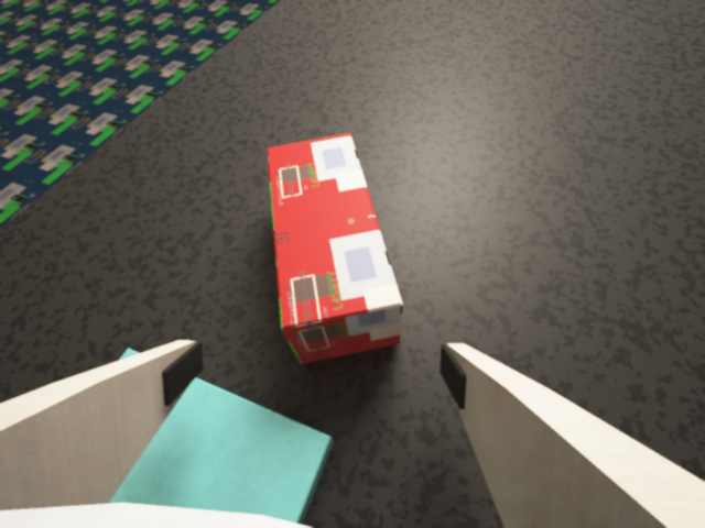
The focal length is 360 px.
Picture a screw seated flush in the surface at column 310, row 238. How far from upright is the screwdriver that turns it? 0 degrees
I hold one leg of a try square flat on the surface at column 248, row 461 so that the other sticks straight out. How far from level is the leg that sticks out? 90 degrees
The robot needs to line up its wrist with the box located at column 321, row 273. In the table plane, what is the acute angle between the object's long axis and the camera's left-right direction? 79 degrees
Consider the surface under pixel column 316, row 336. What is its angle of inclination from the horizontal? 90 degrees
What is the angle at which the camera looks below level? 55 degrees
